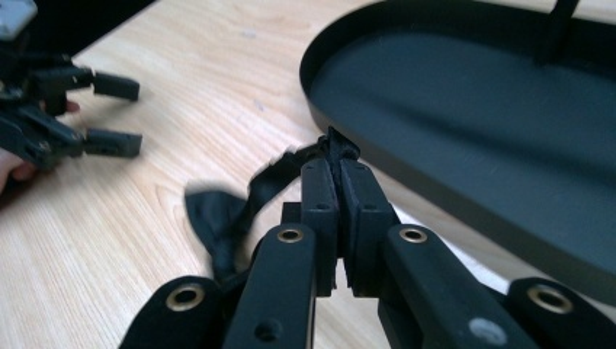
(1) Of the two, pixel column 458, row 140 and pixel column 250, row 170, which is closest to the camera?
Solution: The nearer one is pixel column 458, row 140.
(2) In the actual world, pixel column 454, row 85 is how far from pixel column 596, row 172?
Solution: Close to 0.10 metres.
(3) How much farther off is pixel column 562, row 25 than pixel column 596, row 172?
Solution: My estimate is 0.03 metres.
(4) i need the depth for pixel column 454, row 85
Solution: It's about 0.23 metres away.
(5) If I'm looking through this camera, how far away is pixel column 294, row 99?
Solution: The camera is 0.27 metres from pixel column 294, row 99.
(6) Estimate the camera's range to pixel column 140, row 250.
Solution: Somewhere near 0.22 metres.
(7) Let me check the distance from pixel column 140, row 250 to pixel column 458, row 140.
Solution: ~0.23 metres
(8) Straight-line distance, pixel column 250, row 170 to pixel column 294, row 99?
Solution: About 0.08 metres apart.
